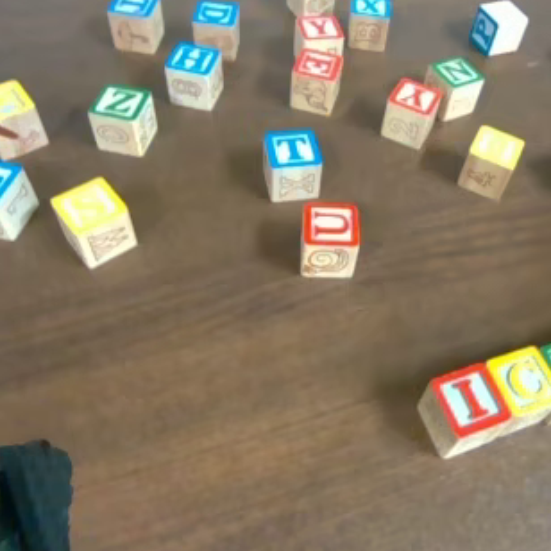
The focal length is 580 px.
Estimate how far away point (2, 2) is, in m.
0.45
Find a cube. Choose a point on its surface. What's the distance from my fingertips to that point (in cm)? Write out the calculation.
Where the fingertips would meet: at (349, 469), depth ≈ 9.5 cm
Cube: at (93, 217), depth ≈ 30.5 cm
Forward = object depth - fingertip depth = 30.5 - 9.5 = 21.0 cm
Right of the fingertips ≈ -13.7 cm
Down from the fingertips ≈ -5.8 cm
Total distance = √(forward² + right² + down²) = √(21.0² + (-13.7)² + (-5.8)²) = 25.7 cm
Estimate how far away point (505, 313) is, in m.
0.34
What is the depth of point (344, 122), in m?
0.42
